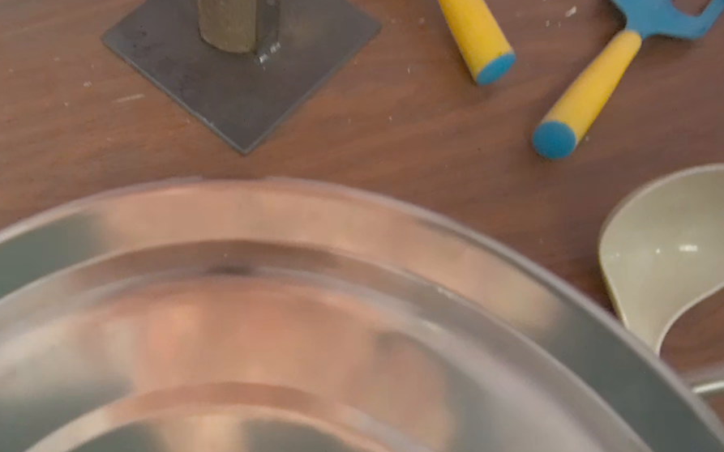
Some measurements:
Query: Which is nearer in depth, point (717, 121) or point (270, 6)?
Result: point (270, 6)
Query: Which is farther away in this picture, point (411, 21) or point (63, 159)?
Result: point (411, 21)
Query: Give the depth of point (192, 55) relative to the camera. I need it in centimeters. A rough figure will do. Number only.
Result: 40
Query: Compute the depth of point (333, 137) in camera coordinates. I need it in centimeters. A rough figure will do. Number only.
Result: 39
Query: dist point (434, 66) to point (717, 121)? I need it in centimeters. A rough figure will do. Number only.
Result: 18
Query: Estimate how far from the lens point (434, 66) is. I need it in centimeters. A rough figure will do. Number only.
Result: 43
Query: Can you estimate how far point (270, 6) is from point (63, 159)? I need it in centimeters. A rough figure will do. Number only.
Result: 17
